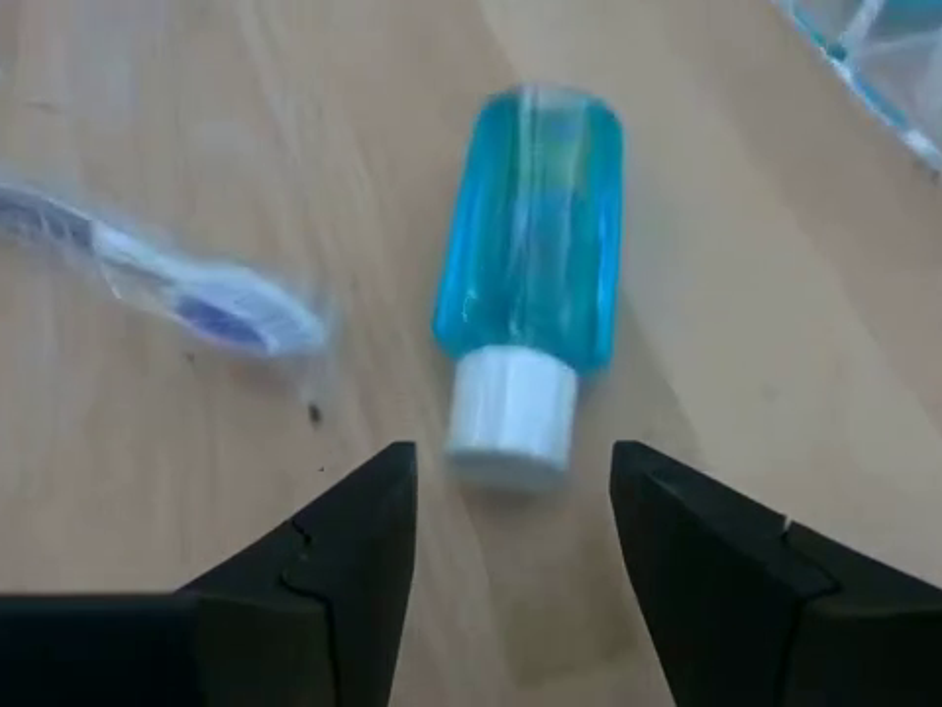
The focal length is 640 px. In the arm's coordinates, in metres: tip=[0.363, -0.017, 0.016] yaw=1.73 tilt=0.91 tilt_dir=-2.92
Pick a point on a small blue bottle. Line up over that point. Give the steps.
Small blue bottle: at (530, 222)
Where the gripper would land: (512, 463)
Error right in the picture ≈ 0.007 m
Error up in the picture ≈ 0.049 m
Picture right, in the arm's axes = (cos(yaw), sin(yaw)) = (cos(1.73), sin(1.73)) = (-0.159, 0.987)
Picture up, in the arm's axes = (-sin(yaw), cos(yaw)) = (-0.987, -0.159)
Move = error right * picture right + error up * picture up = 0.007 * (-0.159, 0.987) + 0.049 * (-0.987, -0.159) = (-0.049, -0.001) m
Target = tip + move = (0.363, -0.017) + (-0.049, -0.001) = (0.314, -0.018) m
Length of the move = sqrt((-0.049)^2 + (-0.001)^2) = 0.049 m
Lined up before the move (within 0.02 m)? 0.049 >= 0.02, so no
